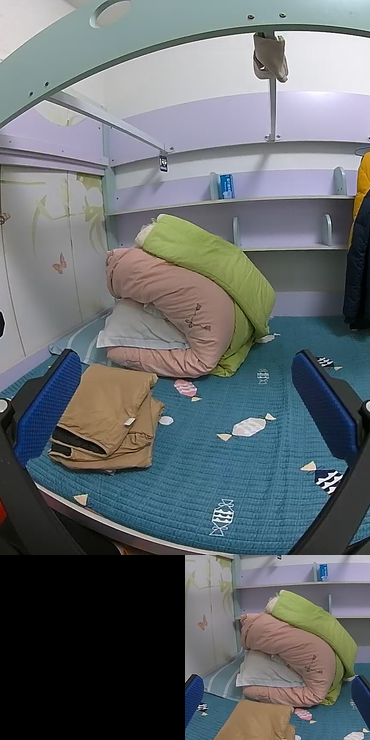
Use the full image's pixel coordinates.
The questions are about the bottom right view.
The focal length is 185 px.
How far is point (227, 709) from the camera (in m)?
0.84
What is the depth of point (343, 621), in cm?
132.3
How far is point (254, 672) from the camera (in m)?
0.92
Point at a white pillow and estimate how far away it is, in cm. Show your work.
Position in the image: (262, 674)
Endpoints: (270, 686), (270, 655)
Apparent size = 686 - 655 = 31 px
True size ≈ 16.1 cm
Distance from the camera = focal length × true size / apparent size = 185 × 16.1 / 31 = 96.1 cm
